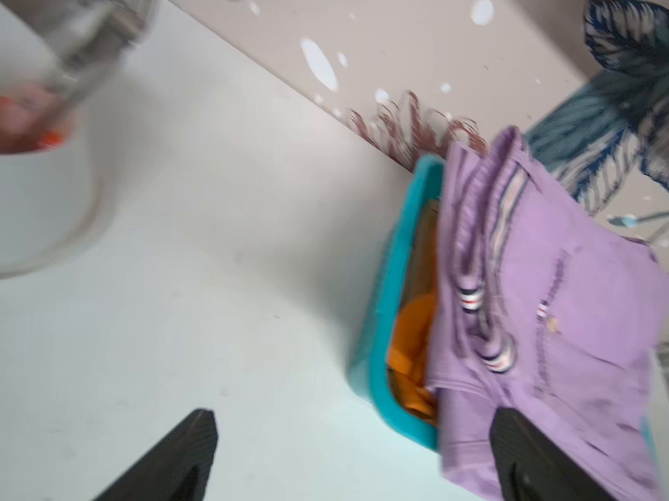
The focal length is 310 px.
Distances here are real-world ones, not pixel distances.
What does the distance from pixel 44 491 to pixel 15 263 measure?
0.13 m

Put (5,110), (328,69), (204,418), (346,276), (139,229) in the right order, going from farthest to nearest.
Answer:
(328,69) → (346,276) → (139,229) → (5,110) → (204,418)

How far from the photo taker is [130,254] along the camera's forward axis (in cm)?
26.0

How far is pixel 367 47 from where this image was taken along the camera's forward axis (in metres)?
0.36

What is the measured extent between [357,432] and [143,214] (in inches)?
10.31

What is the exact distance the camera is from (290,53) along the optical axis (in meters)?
0.40

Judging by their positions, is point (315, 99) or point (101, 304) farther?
point (315, 99)

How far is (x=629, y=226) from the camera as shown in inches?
18.65

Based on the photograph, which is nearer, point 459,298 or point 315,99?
point 459,298

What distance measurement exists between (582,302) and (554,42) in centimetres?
26.0

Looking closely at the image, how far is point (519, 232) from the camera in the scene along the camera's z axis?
10.10 inches

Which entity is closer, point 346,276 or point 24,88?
point 24,88

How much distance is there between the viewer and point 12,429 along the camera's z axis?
0.646 ft

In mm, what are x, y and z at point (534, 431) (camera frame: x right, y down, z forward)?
(53, 44, 76)

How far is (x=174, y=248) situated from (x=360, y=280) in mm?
186

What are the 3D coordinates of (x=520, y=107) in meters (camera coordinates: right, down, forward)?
(0.237, -0.170, 0.369)

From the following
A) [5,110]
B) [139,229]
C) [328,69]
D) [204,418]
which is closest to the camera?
[204,418]

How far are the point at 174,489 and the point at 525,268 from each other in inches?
10.80

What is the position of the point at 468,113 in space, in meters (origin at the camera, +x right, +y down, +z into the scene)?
(0.180, -0.171, 0.392)

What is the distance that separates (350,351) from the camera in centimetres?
30.9

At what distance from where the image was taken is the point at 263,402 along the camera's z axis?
0.845 ft

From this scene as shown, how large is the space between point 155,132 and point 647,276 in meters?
0.54

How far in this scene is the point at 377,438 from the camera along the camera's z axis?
287mm
